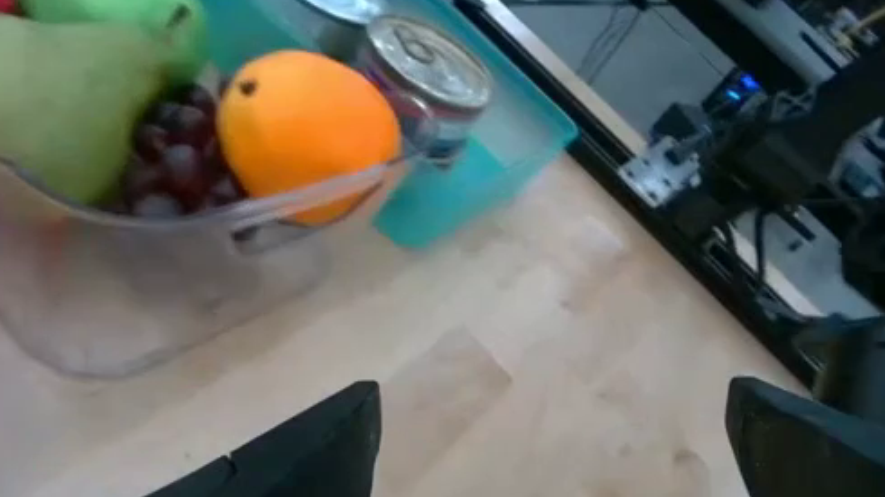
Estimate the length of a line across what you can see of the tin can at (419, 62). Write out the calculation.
Physical size ~ 8.9 cm
Edge pixels: (385, 16), (470, 129)
Apparent size = sqrt((470 - 385)**2 + (129 - 16)**2) = 141 px
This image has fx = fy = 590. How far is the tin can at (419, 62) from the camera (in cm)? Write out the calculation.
Depth = focal length * physical size / apparent size = 590 * 8.9 / 141 = 37.2 cm
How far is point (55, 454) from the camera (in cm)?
20.6
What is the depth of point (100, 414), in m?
0.22
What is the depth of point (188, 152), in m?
0.25
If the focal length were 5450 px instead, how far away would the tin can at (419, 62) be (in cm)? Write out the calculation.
Depth = focal length * physical size / apparent size = 5450 * 8.9 / 141 = 344.0 cm
